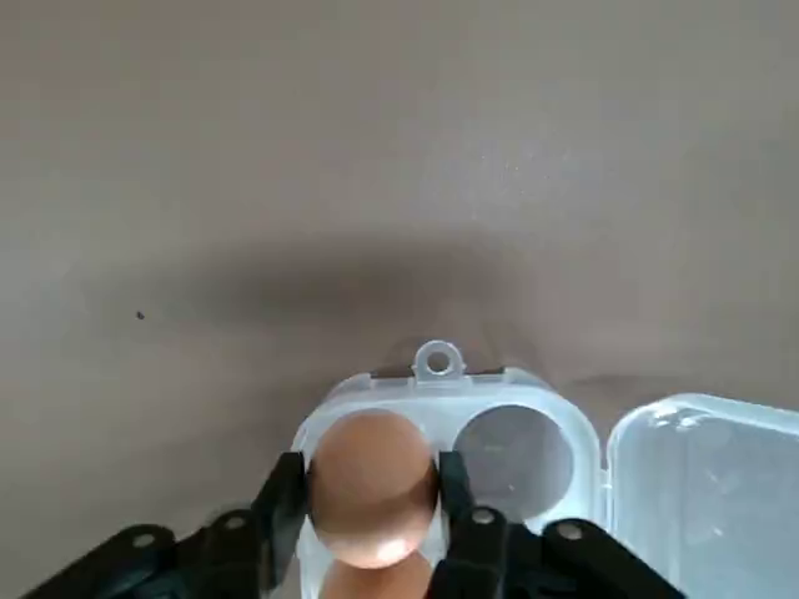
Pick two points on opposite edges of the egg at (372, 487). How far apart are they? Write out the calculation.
Actual size ≈ 4.2 cm
Edge pixels: (370, 410), (376, 566)
Size in the image = √((376 - 370)² + (566 - 410)²) = 156 px
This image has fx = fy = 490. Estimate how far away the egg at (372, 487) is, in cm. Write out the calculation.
Depth = focal length × actual size / size in the image = 490 × 4.2 / 156 = 13.2 cm
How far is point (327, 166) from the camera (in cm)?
17.5
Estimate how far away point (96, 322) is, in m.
0.185
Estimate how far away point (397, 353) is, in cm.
18.2
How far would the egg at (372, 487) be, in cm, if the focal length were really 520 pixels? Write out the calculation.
Depth = focal length × actual size / size in the image = 520 × 4.2 / 156 = 14.0 cm
